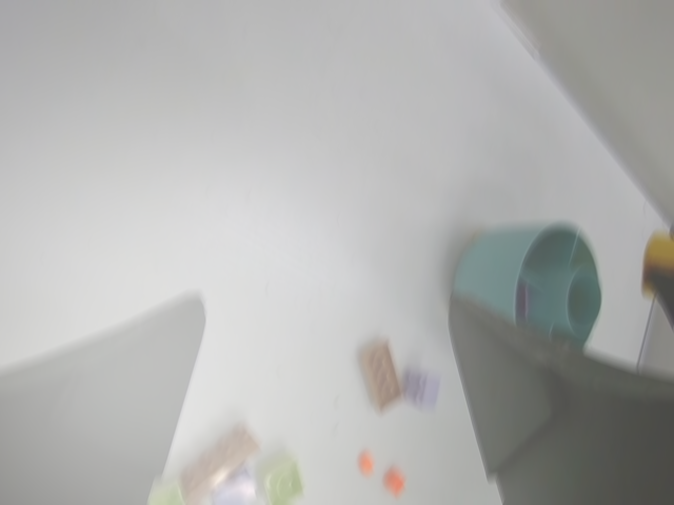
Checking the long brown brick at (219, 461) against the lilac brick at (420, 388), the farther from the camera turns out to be the lilac brick.
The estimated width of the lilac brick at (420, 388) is 3.5 centimeters.
